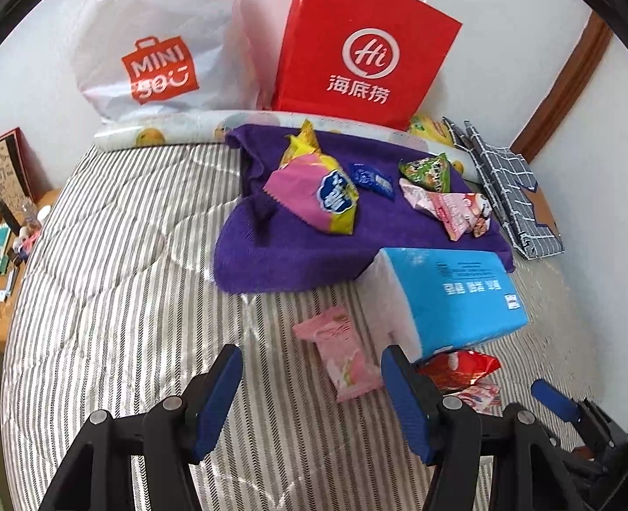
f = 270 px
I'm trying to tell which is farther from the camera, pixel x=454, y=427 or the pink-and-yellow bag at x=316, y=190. pink-and-yellow bag at x=316, y=190
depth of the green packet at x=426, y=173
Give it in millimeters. 344
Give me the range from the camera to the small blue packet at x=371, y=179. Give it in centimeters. 31.6
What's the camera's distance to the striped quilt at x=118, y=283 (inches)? 7.3
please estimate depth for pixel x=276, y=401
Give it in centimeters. 16.4
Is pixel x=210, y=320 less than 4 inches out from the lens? Nope.
